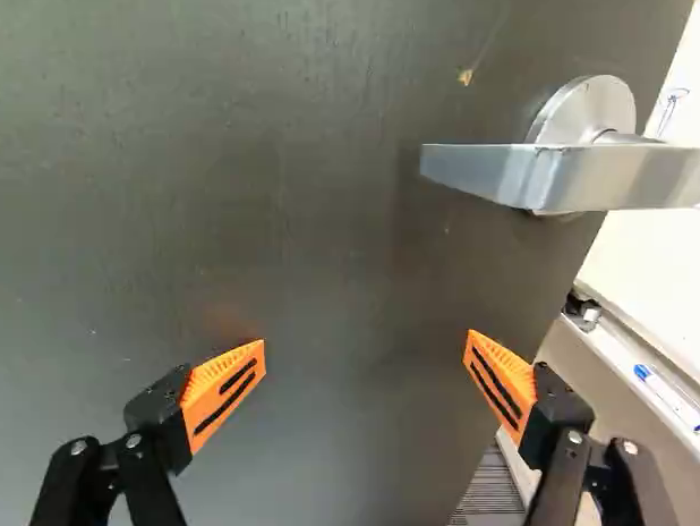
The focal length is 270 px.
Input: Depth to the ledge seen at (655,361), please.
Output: Approximately 44.5 centimetres.
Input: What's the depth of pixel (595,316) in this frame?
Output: Approximately 56.2 centimetres.
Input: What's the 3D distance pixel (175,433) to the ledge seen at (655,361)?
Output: Approximately 71.1 centimetres.
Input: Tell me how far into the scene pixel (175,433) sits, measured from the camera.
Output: Approximately 10.6 centimetres.
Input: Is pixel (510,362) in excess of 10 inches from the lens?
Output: No.
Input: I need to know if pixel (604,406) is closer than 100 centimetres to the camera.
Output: Yes.
